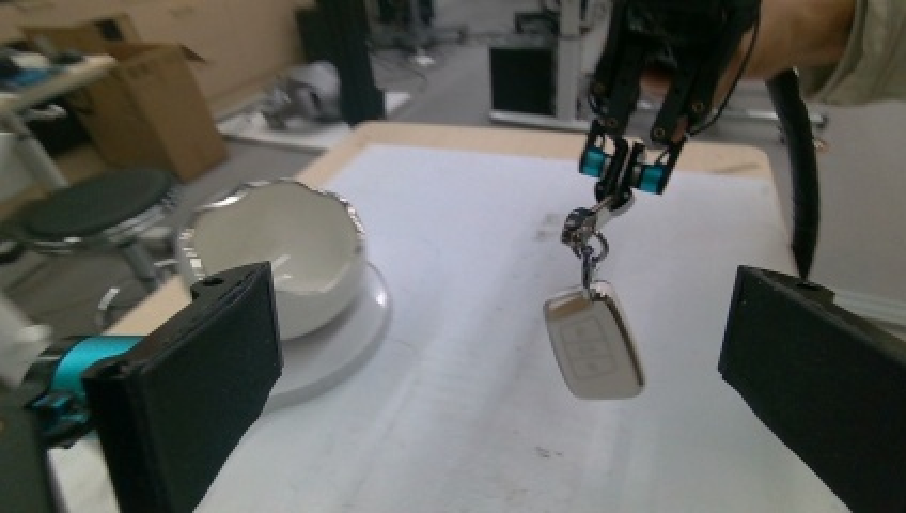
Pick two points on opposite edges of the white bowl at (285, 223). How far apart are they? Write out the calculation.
True size ~ 12.4 cm
Edges: (208, 206), (355, 294)
Size in pixels = sqrt((355 - 208)**2 + (294 - 206)**2) = 171 px
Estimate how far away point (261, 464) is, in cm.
30.1
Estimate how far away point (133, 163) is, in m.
2.130
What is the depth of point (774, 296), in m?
0.082
